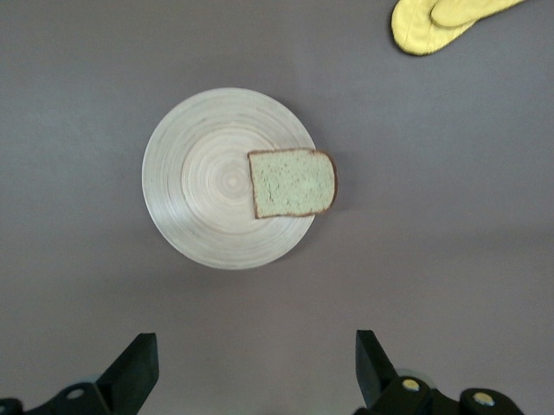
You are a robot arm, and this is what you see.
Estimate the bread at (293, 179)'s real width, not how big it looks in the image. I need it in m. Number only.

0.139

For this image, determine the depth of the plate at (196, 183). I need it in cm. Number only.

58.8

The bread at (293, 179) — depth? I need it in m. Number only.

0.541

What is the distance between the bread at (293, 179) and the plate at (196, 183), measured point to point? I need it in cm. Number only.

17.3

